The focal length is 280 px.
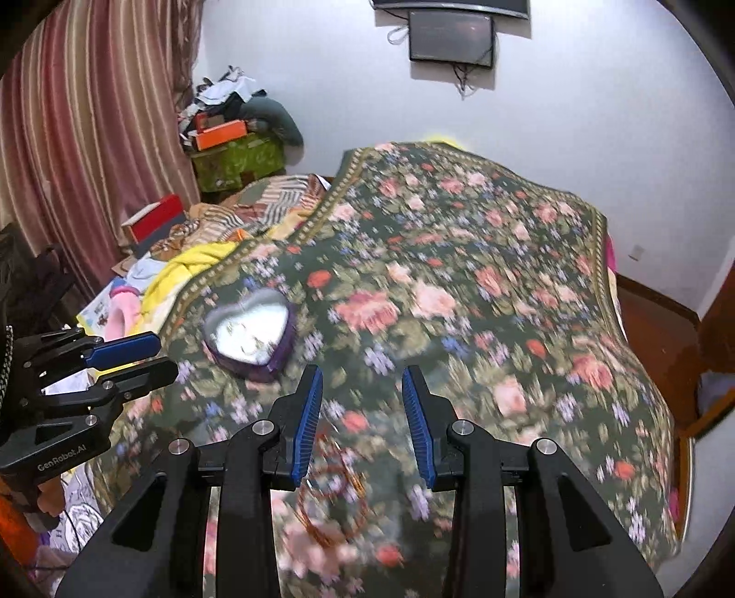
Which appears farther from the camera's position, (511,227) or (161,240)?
(161,240)

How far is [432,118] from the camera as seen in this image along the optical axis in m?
1.154

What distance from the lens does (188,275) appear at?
0.466m

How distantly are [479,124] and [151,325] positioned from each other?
1.460 m

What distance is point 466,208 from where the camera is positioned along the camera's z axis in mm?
567

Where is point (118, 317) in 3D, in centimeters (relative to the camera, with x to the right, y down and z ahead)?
(-59.3, 3.3, 51.8)

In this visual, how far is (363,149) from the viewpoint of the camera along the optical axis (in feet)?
2.150

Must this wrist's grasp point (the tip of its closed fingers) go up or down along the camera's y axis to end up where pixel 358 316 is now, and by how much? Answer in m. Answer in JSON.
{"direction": "up", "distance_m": 0.025}

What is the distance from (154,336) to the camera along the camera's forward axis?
158 millimetres

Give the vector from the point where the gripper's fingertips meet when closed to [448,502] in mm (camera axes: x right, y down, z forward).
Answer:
(67, 113, 40)

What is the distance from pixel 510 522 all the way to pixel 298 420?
0.608 ft

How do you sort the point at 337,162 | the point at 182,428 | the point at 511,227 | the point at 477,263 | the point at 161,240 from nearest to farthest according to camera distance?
the point at 182,428 → the point at 477,263 → the point at 511,227 → the point at 161,240 → the point at 337,162

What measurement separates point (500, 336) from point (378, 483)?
176 millimetres

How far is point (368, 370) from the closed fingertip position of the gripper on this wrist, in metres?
0.125

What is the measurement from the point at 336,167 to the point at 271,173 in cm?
40.3

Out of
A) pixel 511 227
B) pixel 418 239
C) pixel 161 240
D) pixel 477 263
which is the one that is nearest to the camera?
pixel 477 263

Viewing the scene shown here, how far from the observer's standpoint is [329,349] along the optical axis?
0.271m

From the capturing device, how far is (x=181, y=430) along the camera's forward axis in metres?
0.206

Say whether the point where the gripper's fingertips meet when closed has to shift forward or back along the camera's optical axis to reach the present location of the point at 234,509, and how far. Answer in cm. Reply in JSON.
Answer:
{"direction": "back", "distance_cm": 8.3}

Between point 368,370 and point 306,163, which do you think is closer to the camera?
point 368,370

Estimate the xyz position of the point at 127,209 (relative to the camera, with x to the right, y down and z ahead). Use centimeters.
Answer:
(-136.1, -55.5, 119.5)

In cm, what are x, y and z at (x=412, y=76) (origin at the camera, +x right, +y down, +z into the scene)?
(26.6, -110.3, 103.3)

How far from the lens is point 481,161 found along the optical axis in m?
0.666

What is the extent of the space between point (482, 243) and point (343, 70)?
133.6cm

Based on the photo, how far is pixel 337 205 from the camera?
1.907 ft

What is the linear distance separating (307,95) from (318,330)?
1600 millimetres

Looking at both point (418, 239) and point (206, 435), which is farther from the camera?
point (418, 239)
